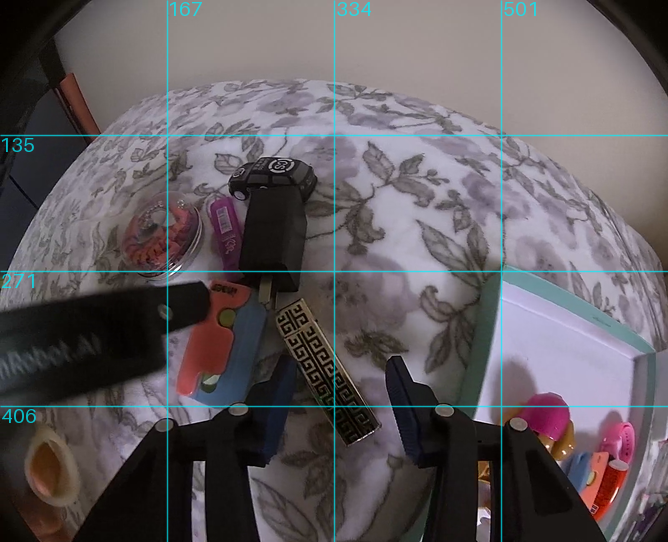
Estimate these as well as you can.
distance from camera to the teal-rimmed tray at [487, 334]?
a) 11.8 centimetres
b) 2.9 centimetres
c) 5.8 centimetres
a

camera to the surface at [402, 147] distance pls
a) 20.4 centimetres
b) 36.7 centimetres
a

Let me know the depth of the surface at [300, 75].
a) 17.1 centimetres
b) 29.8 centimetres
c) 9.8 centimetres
b

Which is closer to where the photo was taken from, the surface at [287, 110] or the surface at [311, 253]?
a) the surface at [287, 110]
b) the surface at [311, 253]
b

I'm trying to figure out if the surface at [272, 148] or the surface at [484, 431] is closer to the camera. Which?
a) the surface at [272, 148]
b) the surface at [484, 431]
b

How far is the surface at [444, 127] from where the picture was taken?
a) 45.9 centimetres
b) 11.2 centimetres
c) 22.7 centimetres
c

